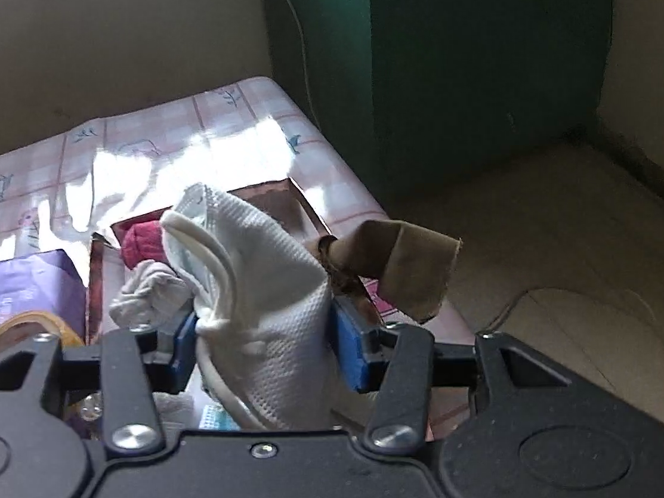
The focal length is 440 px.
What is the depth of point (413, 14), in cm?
66.4
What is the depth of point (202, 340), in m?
0.115
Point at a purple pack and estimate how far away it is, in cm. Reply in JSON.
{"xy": [38, 281], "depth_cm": 27.9}
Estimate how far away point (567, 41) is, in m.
0.804
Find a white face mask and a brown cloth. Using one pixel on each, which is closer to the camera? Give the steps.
White face mask: pixel (263, 294), depth ≈ 12.2 cm
Brown cloth: pixel (412, 260), depth ≈ 24.7 cm
Depths: 12.2 < 24.7
Closer: white face mask
